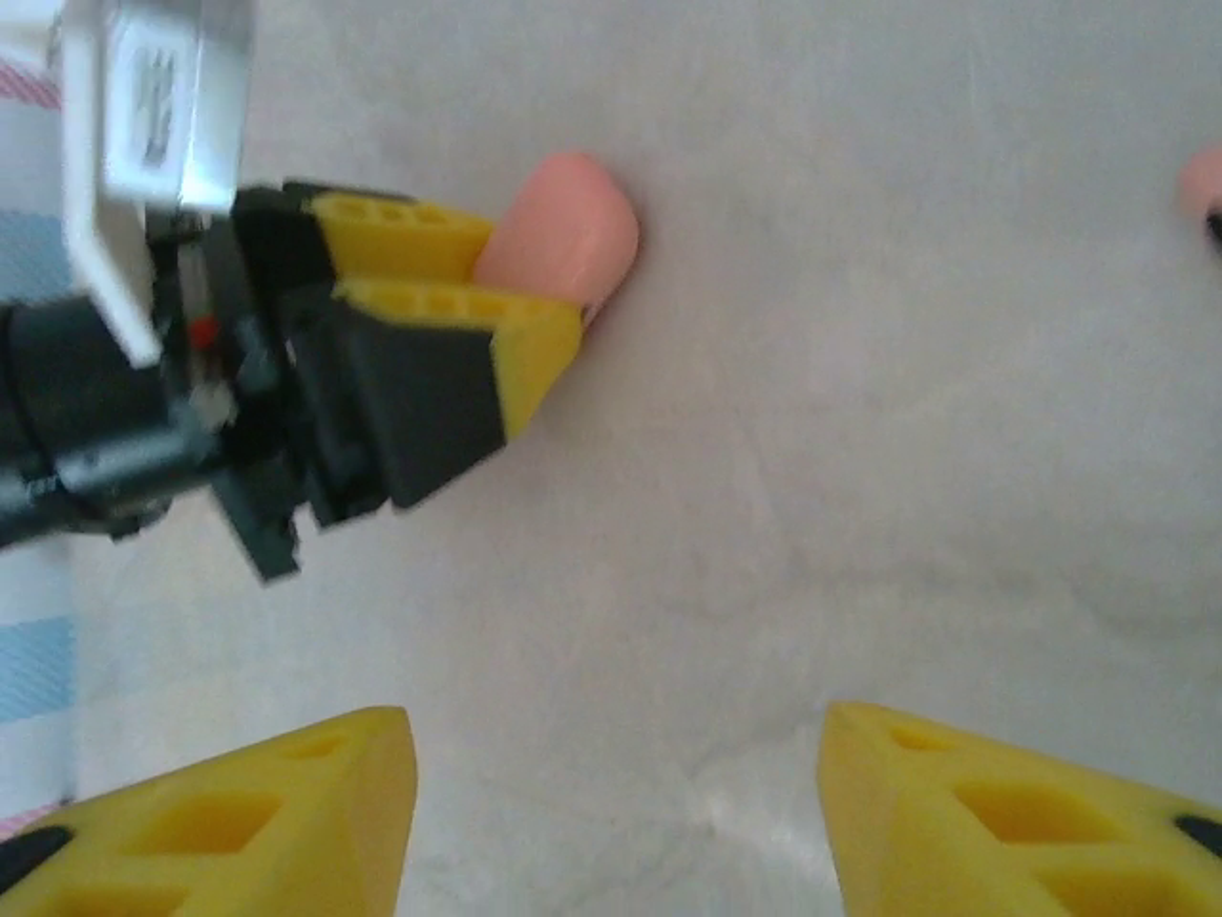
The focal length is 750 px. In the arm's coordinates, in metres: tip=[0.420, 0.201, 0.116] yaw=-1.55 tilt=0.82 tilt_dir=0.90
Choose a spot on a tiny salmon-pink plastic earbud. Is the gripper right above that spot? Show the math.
Tiny salmon-pink plastic earbud: pixel (566, 239)
Spot straight below the gripper: (897, 621)
Offset right in the image ≈ -0.079 m
Offset up in the image ≈ 0.099 m
Image right, in the arm's axes = (cos(yaw), sin(yaw)) = (cos(-1.55), sin(-1.55)) = (0.021, -1.000)
Image up, in the arm's axes = (-sin(yaw), cos(yaw)) = (1.000, 0.021)
Move = offset right · image right + offset up · image up = -0.079 · (0.021, -1.000) + 0.099 · (1.000, 0.021) = (0.097, 0.081) m
Goal = tip + move = (0.420, 0.201) + (0.097, 0.081) = (0.517, 0.282) m
Distance to move = √(0.097² + 0.081²) = 0.126 m
Lined up (within 0.02 m)? 0.126 ≥ 0.02, so no
